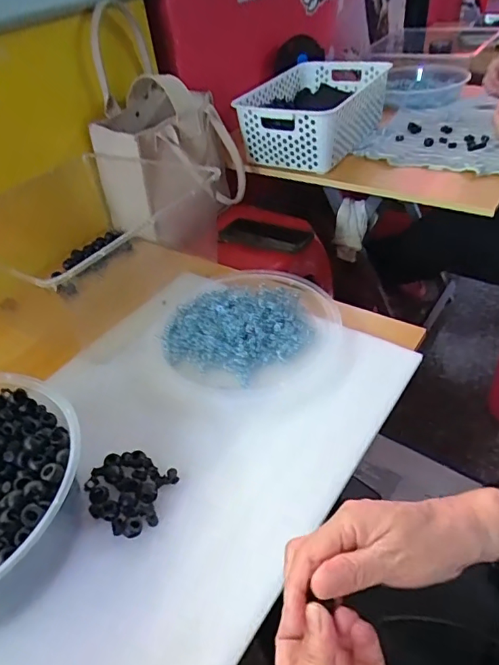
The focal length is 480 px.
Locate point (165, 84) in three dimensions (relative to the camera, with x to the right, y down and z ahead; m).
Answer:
(-0.137, -0.406, 0.787)

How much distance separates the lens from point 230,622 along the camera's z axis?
0.392 m

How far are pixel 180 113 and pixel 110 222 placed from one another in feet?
0.750

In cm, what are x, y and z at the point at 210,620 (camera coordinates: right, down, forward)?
(-3.2, 23.6, 39.5)

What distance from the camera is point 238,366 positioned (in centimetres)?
58.2

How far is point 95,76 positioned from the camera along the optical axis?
0.802m

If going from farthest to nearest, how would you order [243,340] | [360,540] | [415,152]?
[415,152], [243,340], [360,540]

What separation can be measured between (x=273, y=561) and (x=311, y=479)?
9.2cm

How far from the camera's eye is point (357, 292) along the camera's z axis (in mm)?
1095

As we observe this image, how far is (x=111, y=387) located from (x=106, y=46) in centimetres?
61.3

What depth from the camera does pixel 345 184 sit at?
2.629 feet

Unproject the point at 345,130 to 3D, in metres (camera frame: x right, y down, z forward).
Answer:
(0.162, -0.342, 0.814)

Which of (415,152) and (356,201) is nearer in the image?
(415,152)

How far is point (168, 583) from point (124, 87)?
0.795m

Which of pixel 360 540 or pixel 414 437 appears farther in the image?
pixel 414 437

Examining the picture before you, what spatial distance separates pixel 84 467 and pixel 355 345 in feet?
1.113

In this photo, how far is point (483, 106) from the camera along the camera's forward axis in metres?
0.857

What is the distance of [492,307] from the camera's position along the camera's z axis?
3.995 feet

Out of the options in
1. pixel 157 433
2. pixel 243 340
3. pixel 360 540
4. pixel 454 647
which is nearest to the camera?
pixel 360 540

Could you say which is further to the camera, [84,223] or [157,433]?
[84,223]

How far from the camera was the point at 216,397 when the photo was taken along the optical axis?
21.36 inches

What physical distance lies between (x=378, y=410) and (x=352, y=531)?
0.231 meters

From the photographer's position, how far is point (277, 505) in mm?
466
